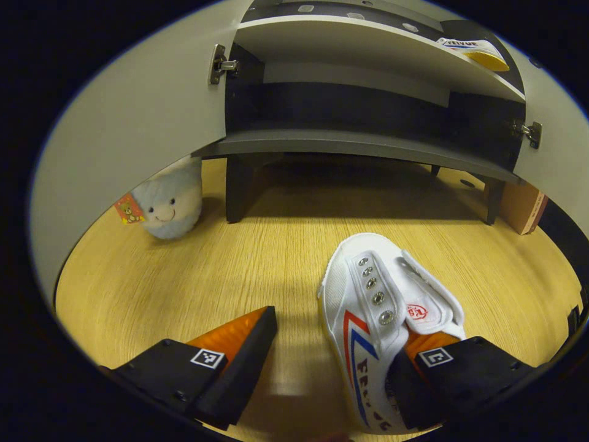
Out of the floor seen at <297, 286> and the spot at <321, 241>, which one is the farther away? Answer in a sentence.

The spot at <321, 241> is more distant.

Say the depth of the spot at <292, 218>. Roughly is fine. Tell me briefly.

About 27 centimeters.

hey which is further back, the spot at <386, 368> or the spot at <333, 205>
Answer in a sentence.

The spot at <333, 205>, it's more distant.

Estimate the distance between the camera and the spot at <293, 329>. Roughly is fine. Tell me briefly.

Somewhere near 14 centimeters.

